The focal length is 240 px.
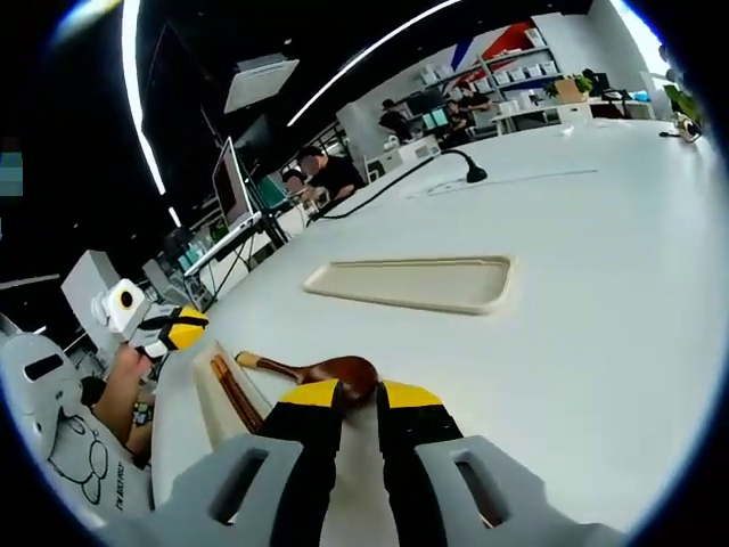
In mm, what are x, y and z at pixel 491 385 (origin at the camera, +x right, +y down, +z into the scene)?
(61, 52, 91)

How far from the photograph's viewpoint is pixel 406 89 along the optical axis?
388.8 centimetres

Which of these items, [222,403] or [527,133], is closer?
[222,403]

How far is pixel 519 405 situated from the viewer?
7.5 centimetres

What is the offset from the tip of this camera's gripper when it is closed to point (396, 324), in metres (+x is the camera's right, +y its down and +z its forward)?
(0.014, -0.020, 0.038)

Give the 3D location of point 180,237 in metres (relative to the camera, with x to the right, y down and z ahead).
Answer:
(-3.090, -0.613, 3.266)

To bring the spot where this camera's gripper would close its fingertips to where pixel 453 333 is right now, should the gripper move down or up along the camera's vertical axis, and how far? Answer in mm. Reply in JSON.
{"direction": "up", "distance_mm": 20}

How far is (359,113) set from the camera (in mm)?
4533

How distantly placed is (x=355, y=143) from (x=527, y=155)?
5.26 metres

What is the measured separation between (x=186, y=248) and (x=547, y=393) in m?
4.56

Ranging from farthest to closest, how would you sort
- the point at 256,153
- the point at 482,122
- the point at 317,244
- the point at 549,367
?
the point at 482,122 > the point at 256,153 > the point at 317,244 > the point at 549,367

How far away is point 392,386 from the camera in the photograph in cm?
9.8

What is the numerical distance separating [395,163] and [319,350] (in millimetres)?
3414

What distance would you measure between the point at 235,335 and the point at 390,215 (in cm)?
30.8

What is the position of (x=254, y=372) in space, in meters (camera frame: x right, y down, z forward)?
(-0.099, 0.092, 0.196)

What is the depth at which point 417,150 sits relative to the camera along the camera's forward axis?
3241 millimetres

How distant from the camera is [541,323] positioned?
101 millimetres

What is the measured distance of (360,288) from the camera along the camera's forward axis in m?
0.23

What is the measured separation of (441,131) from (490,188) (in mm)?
4018

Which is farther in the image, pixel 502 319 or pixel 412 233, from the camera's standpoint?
pixel 412 233

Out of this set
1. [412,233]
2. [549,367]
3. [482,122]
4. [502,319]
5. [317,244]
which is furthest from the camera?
[482,122]

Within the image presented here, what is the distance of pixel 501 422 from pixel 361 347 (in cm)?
10.7

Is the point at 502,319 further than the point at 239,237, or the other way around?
the point at 239,237

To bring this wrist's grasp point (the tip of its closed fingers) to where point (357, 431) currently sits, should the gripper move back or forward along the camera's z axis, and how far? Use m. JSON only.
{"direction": "back", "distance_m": 0.022}

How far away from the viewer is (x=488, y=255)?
0.545ft

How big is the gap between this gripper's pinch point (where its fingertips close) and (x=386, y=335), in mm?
35

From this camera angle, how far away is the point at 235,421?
0.475ft
